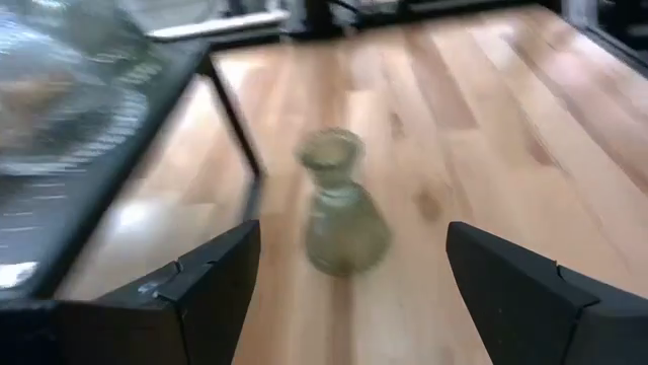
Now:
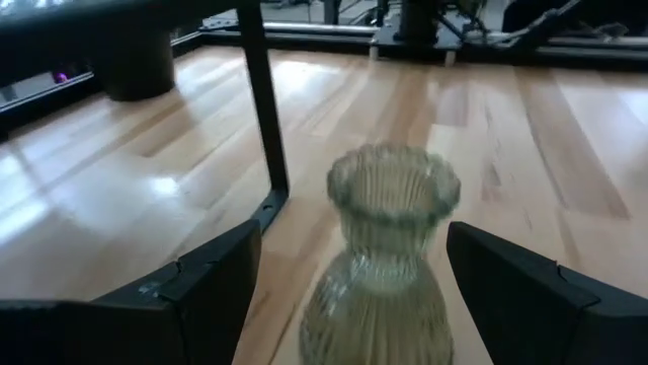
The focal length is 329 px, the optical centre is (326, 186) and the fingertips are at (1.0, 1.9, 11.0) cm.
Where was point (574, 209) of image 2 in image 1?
[446, 128]
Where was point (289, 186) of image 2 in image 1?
[265, 169]
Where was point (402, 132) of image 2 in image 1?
[328, 103]
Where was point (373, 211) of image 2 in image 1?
[324, 164]
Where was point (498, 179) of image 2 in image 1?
[400, 122]
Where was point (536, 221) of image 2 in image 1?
[425, 144]
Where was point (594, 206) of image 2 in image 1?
[457, 123]
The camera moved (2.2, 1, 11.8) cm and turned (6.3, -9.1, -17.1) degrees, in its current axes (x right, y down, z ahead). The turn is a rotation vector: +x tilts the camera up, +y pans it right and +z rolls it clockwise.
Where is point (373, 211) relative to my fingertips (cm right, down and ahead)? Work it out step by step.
In image 1: (324, 164)
Lens distortion: small
Corrected for the turn = (324, 164) rotated by (-6.3, 9.1, 17.1) degrees = (377, 208)
Shift in x = 377 − 373 = 4 px, too small to triangulate
Depth by eye ≈ 13.8 cm
Right of the camera = (x − centre x) × depth ÷ focal length = (373 − 326) × 13.8 ÷ 329 = 2.0 cm
Down from the camera = (y − centre y) × depth ÷ focal length = (211 − 186) × 13.8 ÷ 329 = 1.0 cm
Offset = (right, down, depth) − fingertips = (2.0, 1.0, 13.8) − (1.0, 1.9, 11.0) = (1.0, -0.9, 2.8) cm
If I closed now, would that point be between the fingertips? no
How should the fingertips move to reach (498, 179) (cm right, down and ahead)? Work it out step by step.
In image 1: (400, 122)
Lens distortion: small, but there's too little parallax to triangulate reliably
Depth by eye ≈ 27.6 cm
Right of the camera ≈ 14.6 cm
Down from the camera ≈ -0.5 cm
Offset = (right, down, depth) − fingertips = (14.6, -0.5, 27.6) − (1.0, 1.9, 11.0) = (13.6, -2.4, 16.6) cm
If I closed now, would that point be between the fingertips? no
